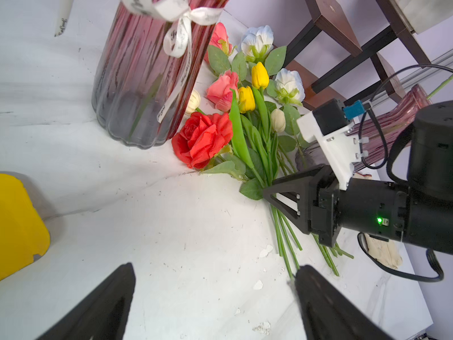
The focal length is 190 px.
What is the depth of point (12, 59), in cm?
20.6
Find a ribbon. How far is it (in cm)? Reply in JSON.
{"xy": [172, 11], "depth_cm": 9.3}
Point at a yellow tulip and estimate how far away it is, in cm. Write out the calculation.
Position in the image: (259, 73)
Edges: (259, 62), (261, 87)
Size in the image = √((261 − 259)² + (87 − 62)²) = 25 px
True size ≈ 5.0 cm
Depth = focal length × true size / size in the image = 190 × 5.0 / 25 = 38.0 cm
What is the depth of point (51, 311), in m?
0.16
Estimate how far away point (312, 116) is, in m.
0.21
